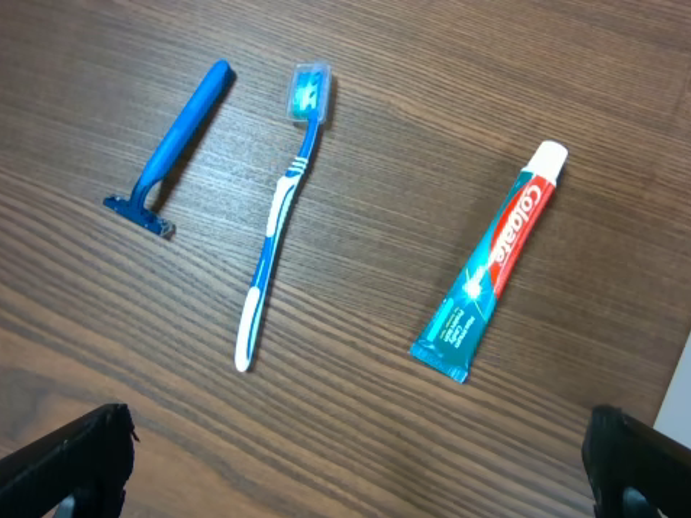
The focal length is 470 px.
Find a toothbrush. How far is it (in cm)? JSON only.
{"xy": [307, 100], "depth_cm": 27.3}
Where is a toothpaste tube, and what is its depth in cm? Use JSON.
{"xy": [449, 339], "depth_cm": 26.4}
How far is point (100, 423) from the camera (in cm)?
8.4
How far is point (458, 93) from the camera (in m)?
0.29
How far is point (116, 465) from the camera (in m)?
0.09
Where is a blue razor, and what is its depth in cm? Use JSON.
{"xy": [126, 207], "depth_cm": 27.7}
